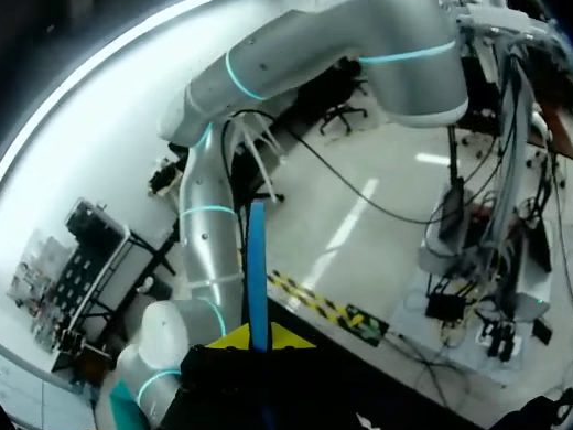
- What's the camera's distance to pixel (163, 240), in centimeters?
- 271.5 centimeters
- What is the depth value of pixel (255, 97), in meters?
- 0.280 meters
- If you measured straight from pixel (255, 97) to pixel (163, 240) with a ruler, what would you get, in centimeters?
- 292.6 centimeters
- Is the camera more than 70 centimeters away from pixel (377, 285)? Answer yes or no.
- yes
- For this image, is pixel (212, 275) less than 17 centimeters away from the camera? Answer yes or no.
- no
